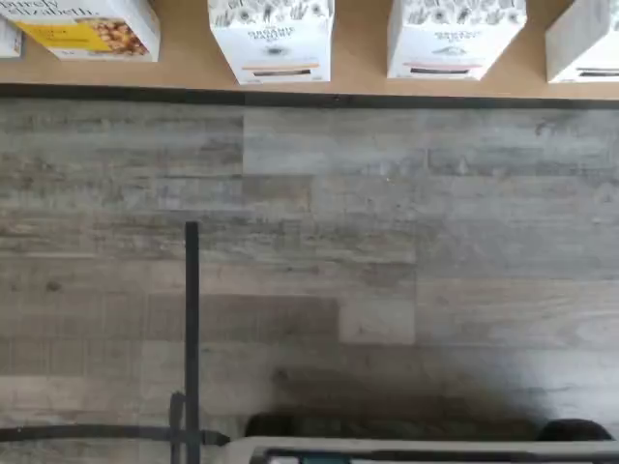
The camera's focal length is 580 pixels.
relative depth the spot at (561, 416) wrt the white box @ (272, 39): 18.7 centimetres
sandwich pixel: not found
